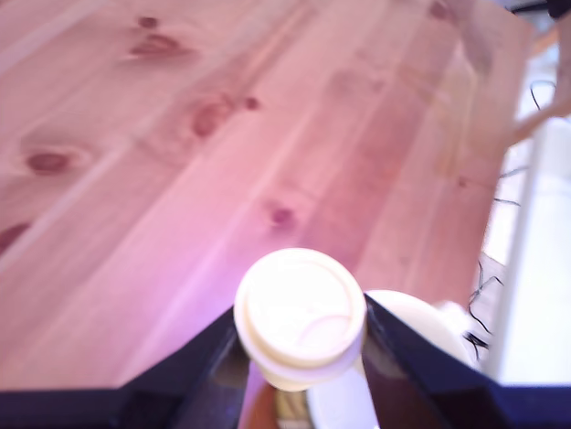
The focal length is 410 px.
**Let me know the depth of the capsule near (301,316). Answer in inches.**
About 4.2 in

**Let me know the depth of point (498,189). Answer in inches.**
About 14.1 in

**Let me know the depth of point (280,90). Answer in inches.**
About 13.4 in

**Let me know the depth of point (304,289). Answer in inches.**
About 4.4 in

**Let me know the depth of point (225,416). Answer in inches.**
About 3.7 in

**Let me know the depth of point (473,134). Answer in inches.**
About 15.0 in

